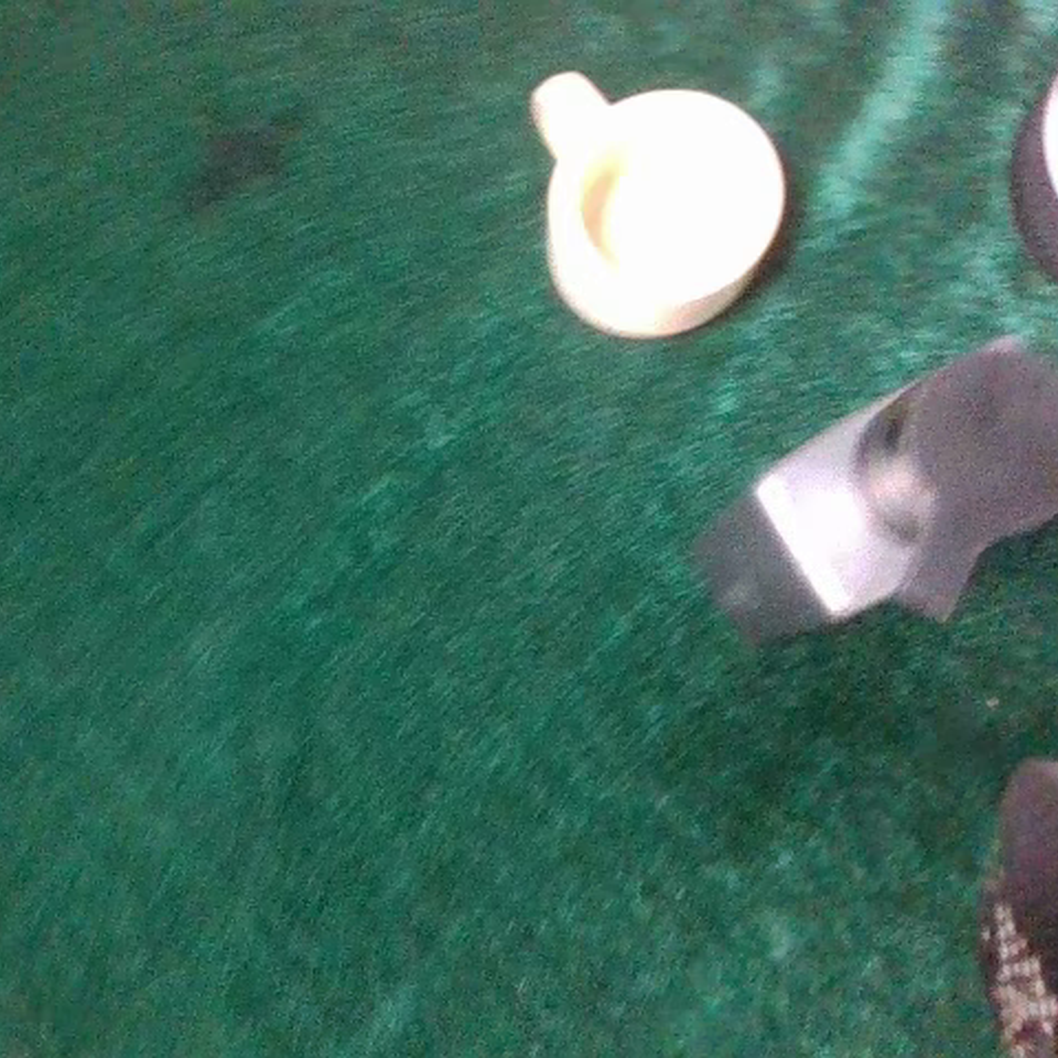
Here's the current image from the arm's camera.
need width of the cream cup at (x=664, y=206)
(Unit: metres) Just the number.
0.063

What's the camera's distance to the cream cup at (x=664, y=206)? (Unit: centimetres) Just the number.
37.6

